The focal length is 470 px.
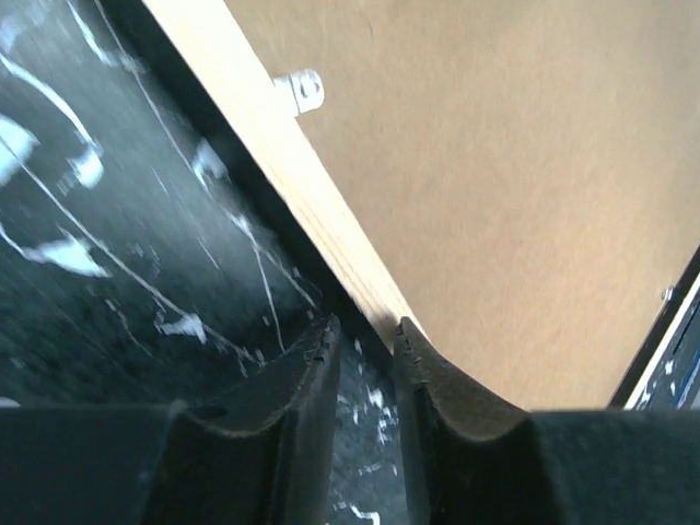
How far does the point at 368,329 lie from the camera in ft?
0.55

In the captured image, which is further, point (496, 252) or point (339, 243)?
point (496, 252)

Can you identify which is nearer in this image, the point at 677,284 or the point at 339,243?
the point at 339,243

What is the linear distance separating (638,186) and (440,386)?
251 millimetres

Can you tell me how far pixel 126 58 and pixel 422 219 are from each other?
0.325 feet

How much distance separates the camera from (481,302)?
0.646ft

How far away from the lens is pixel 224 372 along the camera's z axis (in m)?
0.14

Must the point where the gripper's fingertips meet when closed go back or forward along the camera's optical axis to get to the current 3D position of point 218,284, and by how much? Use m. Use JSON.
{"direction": "back", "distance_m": 0.018}

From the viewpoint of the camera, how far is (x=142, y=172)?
11.3 cm

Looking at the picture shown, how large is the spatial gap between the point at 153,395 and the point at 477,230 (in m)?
0.13

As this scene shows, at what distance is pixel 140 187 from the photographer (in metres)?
0.11

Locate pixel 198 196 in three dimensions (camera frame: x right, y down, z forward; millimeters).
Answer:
(-38, -17, 122)

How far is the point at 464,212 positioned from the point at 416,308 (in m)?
0.04

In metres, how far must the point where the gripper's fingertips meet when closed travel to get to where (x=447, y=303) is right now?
0.05

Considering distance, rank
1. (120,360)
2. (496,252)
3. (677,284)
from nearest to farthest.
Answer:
(120,360) → (496,252) → (677,284)

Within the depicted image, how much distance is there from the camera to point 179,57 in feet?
0.34

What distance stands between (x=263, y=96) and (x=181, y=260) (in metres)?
0.05

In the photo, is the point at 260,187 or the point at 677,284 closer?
the point at 260,187

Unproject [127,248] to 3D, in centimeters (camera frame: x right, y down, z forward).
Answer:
(-5.3, -0.3, 11.5)

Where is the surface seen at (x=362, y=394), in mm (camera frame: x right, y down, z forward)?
(5, 49, 176)

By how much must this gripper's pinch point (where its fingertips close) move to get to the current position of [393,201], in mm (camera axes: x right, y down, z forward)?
(10, -39, 4)

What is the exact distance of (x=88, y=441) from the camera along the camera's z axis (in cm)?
3.2

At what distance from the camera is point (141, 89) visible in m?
0.11

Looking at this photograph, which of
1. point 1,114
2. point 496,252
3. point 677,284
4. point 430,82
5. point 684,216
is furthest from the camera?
point 677,284

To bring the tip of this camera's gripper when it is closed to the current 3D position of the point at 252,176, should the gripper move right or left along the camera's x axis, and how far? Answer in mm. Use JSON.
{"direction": "left", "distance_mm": 30}

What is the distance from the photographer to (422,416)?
0.264 ft

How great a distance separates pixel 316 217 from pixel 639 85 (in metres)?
0.22
